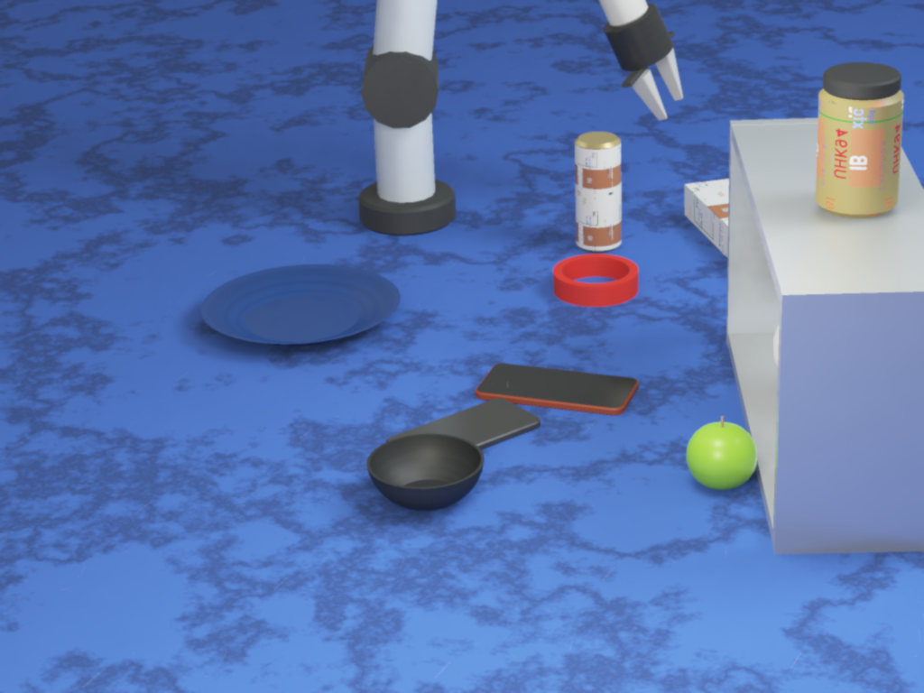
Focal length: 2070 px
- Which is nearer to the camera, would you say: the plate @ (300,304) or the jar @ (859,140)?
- The jar.
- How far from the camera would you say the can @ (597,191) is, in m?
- 2.39 m.
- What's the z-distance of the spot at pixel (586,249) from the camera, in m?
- 2.42 m.
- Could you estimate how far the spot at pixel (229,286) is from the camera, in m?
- 2.32 m.
